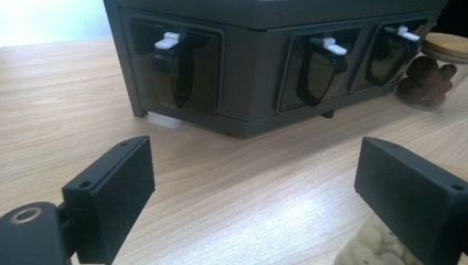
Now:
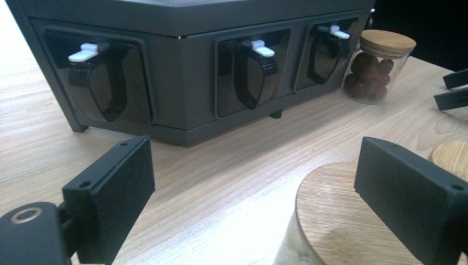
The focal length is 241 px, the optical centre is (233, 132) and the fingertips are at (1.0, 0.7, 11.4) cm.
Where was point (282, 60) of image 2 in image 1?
[348, 59]
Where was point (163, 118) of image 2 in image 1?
[227, 109]
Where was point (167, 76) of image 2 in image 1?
[239, 68]
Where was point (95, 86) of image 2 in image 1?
[173, 73]
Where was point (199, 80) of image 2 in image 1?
[268, 73]
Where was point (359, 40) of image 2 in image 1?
[422, 43]
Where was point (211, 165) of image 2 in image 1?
[267, 158]
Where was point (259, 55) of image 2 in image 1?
[331, 53]
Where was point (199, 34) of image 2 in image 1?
[278, 29]
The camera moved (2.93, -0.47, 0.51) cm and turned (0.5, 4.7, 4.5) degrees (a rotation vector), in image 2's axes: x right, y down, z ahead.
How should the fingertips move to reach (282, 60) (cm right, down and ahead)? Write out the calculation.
Same point in image 1: (348, 59)
Lens distortion: small
Without the rotation = (348, 59) rotated by (-0.5, -4.7, -4.5) degrees = (319, 56)
Parallax in x = 319 - 282 = 37 px
Pixels from centre = 319 - 233 = 86 px
Depth = (focal length * move right - pixels from centre * move ahead) / parallax = (241 * 2.93 - 86 * 0.51) / 37 = (706.13 - 43.86) / 37 = 662.27 / 37 = 17.9 cm
Right of the camera = (x - centre x) * depth / focal length = (282 - 233) * 17.9 / 241 = 3.6 cm
Down from the camera = (y - centre y) * depth / focal length = (60 - 132) * 17.9 / 241 = -5.3 cm
From the fingertips = (right, down, depth) - fingertips = (3.6, -5.3, 17.9) - (1.0, 0.7, 11.4) = (2.6, -6.0, 6.5) cm
If I closed now, would that point be between the fingertips? no
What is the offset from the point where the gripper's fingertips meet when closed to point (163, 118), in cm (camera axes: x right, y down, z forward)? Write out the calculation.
Same point in image 1: (227, 109)
Lens distortion: small
Without the rotation = (227, 109) rotated by (-0.5, -4.7, -4.5) degrees = (205, 112)
Parallax in x = 205 - 163 = 42 px
Pixels from centre = 205 - 233 = -28 px
Depth = (focal length * move right - pixels from centre * move ahead) / parallax = (241 * 2.93 - (-28) * 0.51) / 42 = (706.13 - (-14.28)) / 42 = 720.41 / 42 = 17.2 cm
Right of the camera = (x - centre x) * depth / focal length = (163 - 233) * 17.2 / 241 = -5.0 cm
Down from the camera = (y - centre y) * depth / focal length = (118 - 132) * 17.2 / 241 = -1.0 cm
From the fingertips = (right, down, depth) - fingertips = (-5.0, -1.0, 17.2) - (1.0, 0.7, 11.4) = (-6.0, -1.7, 5.8) cm
If I closed now, would that point be between the fingertips? no
